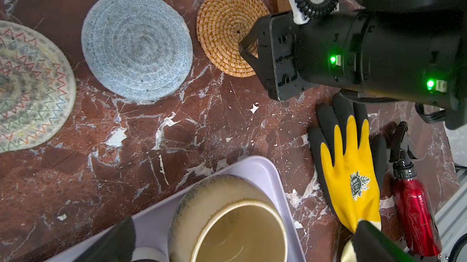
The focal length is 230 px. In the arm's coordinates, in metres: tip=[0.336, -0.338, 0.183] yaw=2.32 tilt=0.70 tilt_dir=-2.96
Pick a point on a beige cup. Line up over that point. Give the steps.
Beige cup: at (227, 238)
Spot straight below the gripper: (176, 171)
Gap right in the picture ≈ 0.053 m
Gap up in the picture ≈ -0.067 m
Picture right, in the arm's axes = (cos(yaw), sin(yaw)) = (cos(2.32), sin(2.32)) = (-0.681, 0.732)
Picture up, in the arm's axes = (-sin(yaw), cos(yaw)) = (-0.732, -0.681)
Move = gap right × picture right + gap up × picture up = 0.053 × (-0.681, 0.732) + (-0.067) × (-0.732, -0.681) = (0.013, 0.084) m
New position = tip + move = (0.336, -0.338) + (0.013, 0.084) = (0.349, -0.254) m
Distance to move = √(0.013² + 0.084²) = 0.085 m
Lined up to begin with (within 0.02 m)? 0.085 ≥ 0.02, so no
